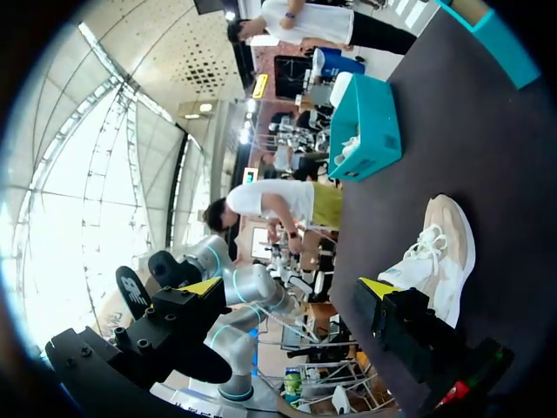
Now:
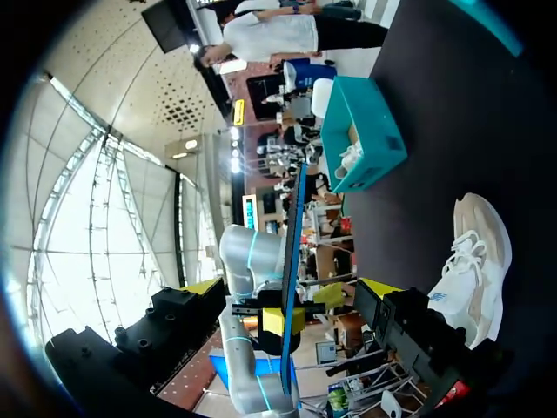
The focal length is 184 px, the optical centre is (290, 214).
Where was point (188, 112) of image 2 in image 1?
[209, 76]
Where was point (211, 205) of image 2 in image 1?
[213, 170]
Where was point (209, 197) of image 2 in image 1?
[212, 162]
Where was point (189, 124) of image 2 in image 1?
[208, 88]
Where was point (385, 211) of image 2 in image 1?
[372, 202]
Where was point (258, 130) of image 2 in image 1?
[275, 107]
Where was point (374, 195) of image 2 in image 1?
[366, 186]
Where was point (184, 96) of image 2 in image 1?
[209, 59]
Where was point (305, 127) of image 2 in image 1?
[321, 114]
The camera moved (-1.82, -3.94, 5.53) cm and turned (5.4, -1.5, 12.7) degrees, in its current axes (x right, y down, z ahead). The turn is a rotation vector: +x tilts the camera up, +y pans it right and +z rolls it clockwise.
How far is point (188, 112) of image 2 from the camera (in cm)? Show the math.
Same point in image 1: (209, 76)
Lens distortion: too large to triangulate
Estimated depth: about 475.8 cm
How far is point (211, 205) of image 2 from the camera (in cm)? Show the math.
Same point in image 1: (213, 170)
Lens distortion: too large to triangulate
Estimated depth: about 595.2 cm
